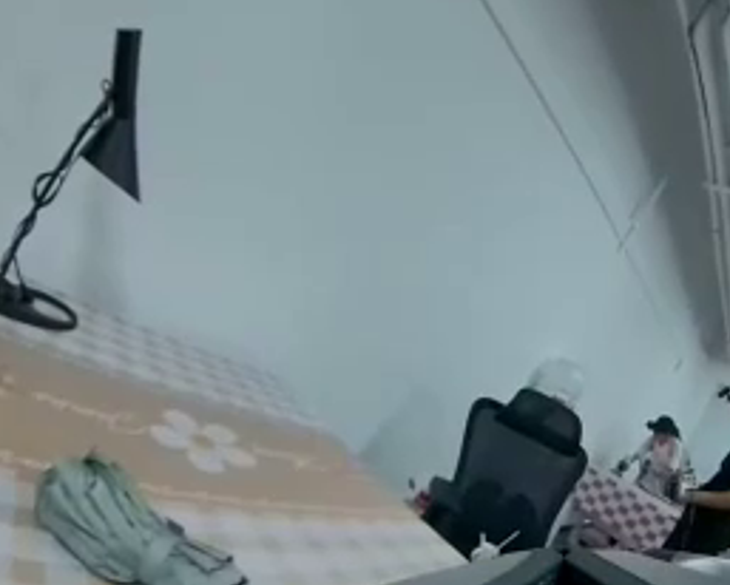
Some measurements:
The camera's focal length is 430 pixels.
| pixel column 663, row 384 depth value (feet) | 7.3 |
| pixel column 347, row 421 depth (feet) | 4.7 |
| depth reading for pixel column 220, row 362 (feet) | 3.7 |
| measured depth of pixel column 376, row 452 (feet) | 5.0 |
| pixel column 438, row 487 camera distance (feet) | 3.9 |
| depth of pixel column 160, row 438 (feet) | 2.2 |
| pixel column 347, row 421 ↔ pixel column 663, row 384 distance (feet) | 6.8 |
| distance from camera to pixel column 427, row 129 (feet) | 4.0 |
